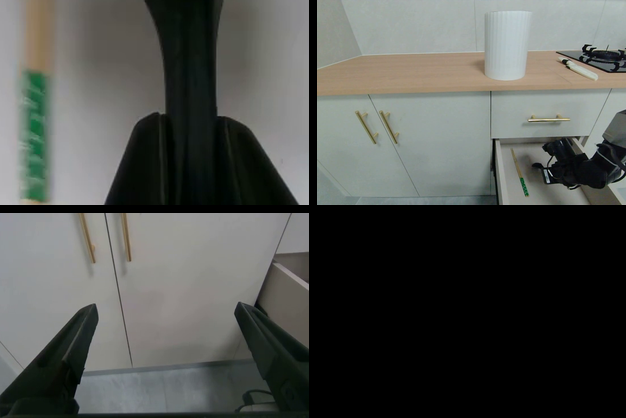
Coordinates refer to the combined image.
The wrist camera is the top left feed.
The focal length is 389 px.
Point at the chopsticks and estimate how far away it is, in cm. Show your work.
Location: (36, 105)
Edge pixels: (23, 66), (52, 66)
Apparent size = 52 - 23 = 29 px
True size ≈ 1.6 cm
Depth = focal length * true size / apparent size = 389 * 1.6 / 29 = 21.5 cm
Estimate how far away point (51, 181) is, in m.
0.22
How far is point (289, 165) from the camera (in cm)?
20.3
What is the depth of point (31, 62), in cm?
20.9
